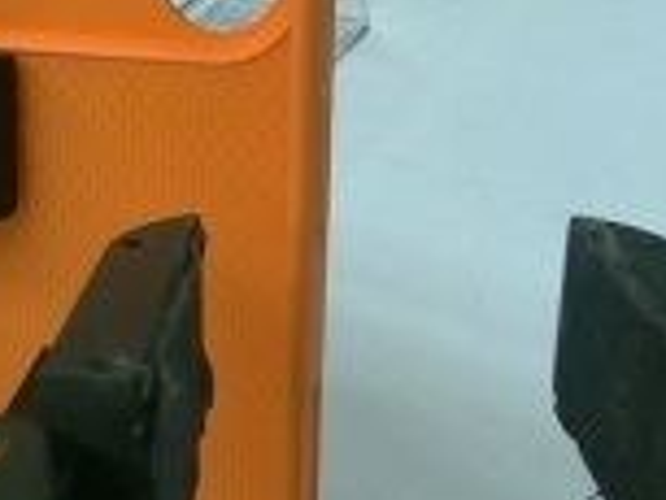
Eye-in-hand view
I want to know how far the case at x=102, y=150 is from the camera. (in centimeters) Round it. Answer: The case at x=102, y=150 sits about 13 cm away.
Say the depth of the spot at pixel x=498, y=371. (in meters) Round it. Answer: It's roughly 0.28 m from the lens.
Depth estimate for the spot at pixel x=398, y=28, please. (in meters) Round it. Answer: 0.43 m, roughly.
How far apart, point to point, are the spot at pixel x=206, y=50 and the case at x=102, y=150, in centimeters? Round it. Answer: roughly 2 cm
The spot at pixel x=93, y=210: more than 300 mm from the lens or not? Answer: no
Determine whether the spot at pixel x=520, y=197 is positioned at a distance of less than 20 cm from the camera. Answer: no
